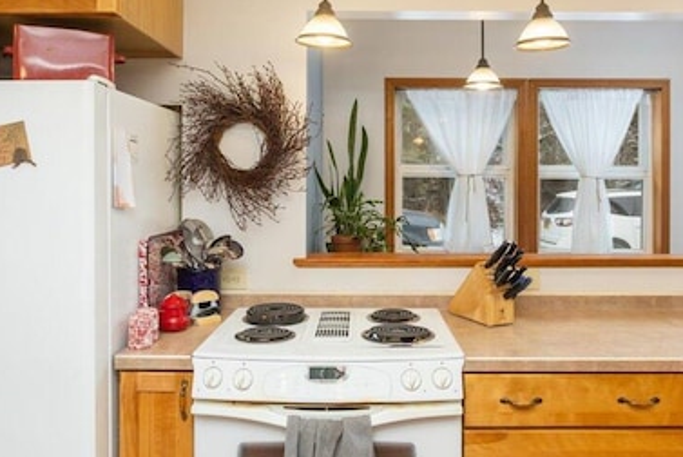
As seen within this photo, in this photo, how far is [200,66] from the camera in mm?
2336

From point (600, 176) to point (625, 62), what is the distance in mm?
792

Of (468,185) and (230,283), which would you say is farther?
(468,185)

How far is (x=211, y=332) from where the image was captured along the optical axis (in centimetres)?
203

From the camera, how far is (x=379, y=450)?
168 cm

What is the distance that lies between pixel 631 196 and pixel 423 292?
2311 millimetres

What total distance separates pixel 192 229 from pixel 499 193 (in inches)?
91.5

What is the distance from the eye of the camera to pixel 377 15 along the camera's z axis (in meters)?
2.32

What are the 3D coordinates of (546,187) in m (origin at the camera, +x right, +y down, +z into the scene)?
(1.44, -0.29, 3.85)

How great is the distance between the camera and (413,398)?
166cm

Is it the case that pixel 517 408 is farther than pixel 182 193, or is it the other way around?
pixel 182 193

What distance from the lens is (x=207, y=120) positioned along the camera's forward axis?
7.47ft

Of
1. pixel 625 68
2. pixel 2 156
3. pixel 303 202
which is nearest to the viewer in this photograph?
pixel 2 156

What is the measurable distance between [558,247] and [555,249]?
0.03m

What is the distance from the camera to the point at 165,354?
179 cm

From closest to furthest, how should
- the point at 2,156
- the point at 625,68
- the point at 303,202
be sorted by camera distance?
1. the point at 2,156
2. the point at 303,202
3. the point at 625,68

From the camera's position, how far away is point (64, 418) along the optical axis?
1.68 m

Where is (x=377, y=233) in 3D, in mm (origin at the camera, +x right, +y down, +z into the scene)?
(202, 19, 3021)

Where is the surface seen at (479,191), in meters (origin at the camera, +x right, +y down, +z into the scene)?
(0.95, -0.26, 3.82)

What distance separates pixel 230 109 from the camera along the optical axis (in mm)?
2260

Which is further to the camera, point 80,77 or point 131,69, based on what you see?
point 131,69

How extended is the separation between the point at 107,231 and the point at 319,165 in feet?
6.36

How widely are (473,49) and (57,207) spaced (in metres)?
2.86
